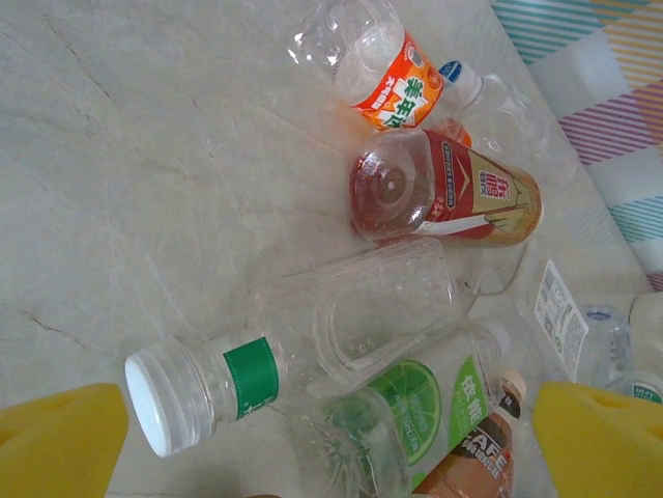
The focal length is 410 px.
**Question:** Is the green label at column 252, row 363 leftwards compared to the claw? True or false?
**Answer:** True

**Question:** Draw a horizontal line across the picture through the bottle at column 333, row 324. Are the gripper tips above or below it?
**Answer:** Below

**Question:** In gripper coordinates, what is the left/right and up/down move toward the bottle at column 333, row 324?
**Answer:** Right: 0.3 cm / down: 3.1 cm

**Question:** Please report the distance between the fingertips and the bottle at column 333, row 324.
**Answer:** 7.9 cm

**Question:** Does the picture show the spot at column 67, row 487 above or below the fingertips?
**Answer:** Below

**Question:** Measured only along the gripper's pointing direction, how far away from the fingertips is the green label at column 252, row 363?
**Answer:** 5.2 cm

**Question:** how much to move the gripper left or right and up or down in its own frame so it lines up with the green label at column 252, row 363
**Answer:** Left: 2.9 cm / down: 3.4 cm

